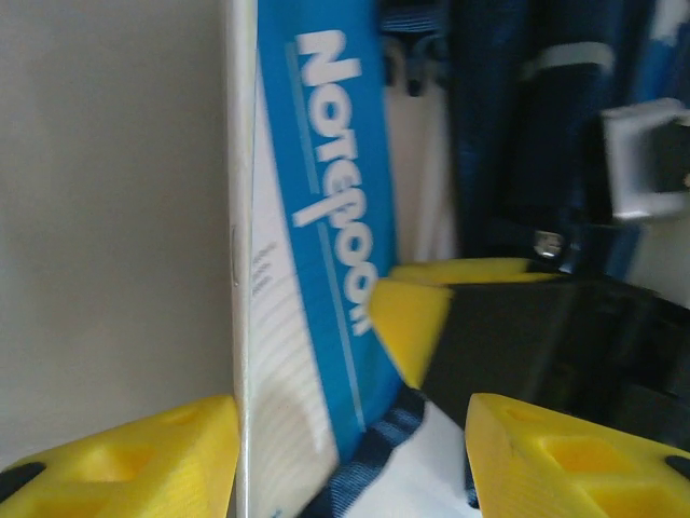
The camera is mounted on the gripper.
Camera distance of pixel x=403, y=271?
The depth is 194 mm.

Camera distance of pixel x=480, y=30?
The depth is 180 mm.

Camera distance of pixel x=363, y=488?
The depth is 204 mm.

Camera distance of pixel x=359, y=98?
The depth is 162 mm.

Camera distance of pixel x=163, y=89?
The depth is 113 mm.

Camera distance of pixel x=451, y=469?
The depth is 292 mm.

